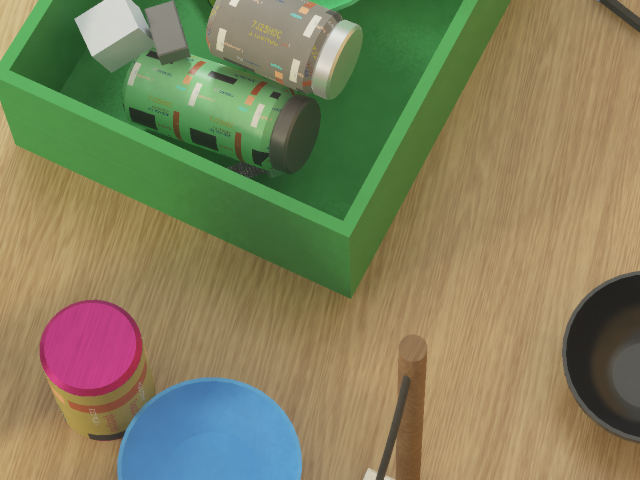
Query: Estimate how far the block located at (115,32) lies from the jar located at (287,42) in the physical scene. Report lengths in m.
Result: 0.14m
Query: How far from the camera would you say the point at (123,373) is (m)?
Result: 1.56m
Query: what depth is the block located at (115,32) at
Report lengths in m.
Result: 1.68m
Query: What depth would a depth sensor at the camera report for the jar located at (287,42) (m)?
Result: 1.63m
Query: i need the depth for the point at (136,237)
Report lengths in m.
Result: 1.73m
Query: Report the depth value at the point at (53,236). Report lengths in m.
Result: 1.73m
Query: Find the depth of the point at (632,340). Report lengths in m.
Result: 1.68m
